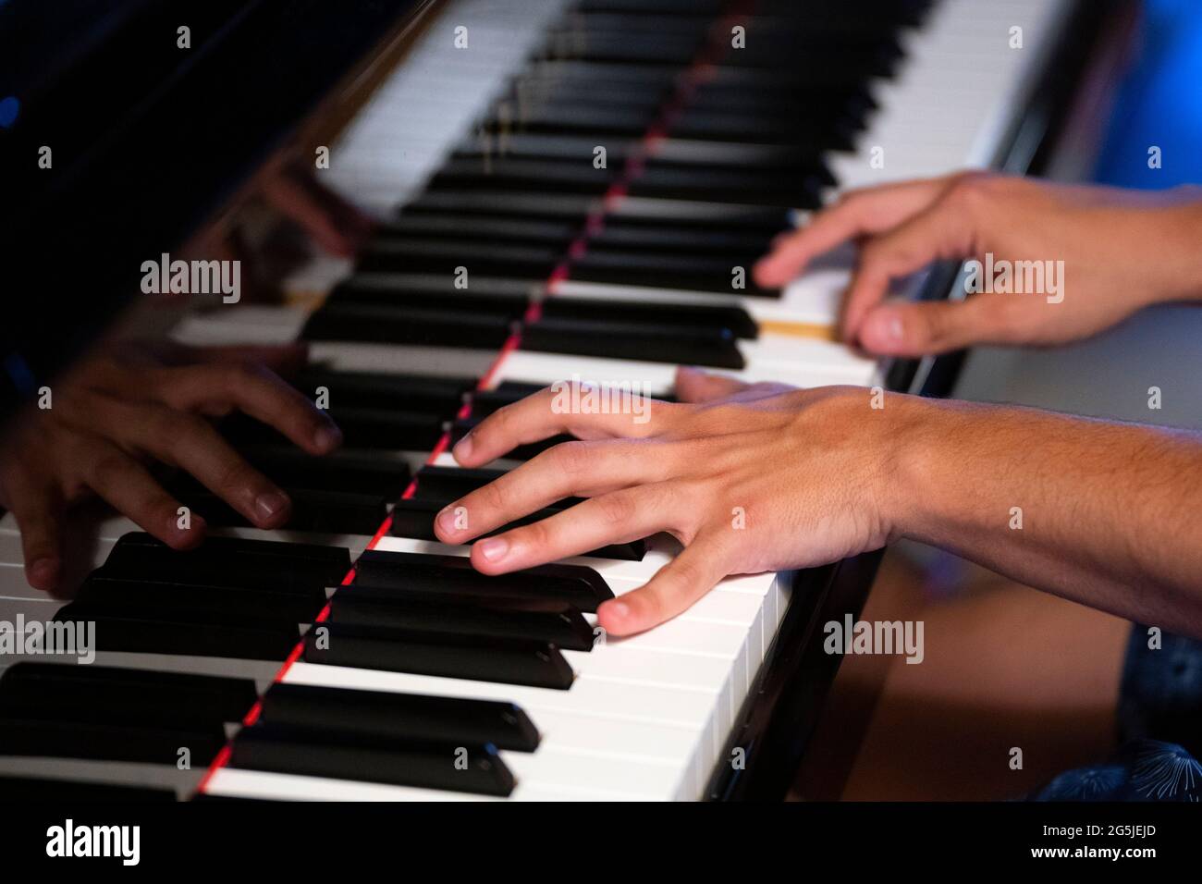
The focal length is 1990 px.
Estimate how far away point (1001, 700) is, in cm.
89.4
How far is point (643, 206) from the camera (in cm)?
94.9
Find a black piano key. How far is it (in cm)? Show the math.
Location: (372, 760)
Edges: (235, 746), (511, 775)
Apparent size = √((511 − 235)² + (775 − 746)²) = 278 px
Actual size ≈ 9.0 cm
Distance from the camera = focal length × actual size ÷ apparent size = 1990 × 9.0 ÷ 278 = 64.4 cm
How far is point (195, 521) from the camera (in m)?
0.692
